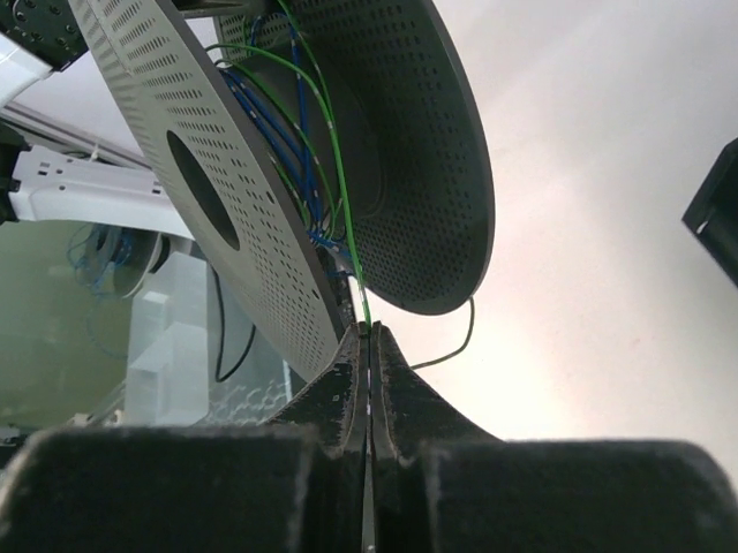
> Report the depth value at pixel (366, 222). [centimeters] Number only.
23.9
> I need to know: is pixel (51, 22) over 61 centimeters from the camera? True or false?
False.
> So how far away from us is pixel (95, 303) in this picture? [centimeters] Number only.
100.3
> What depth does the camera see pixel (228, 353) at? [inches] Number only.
29.3
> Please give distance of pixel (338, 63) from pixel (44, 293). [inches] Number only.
42.4
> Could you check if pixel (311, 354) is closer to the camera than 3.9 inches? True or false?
False.
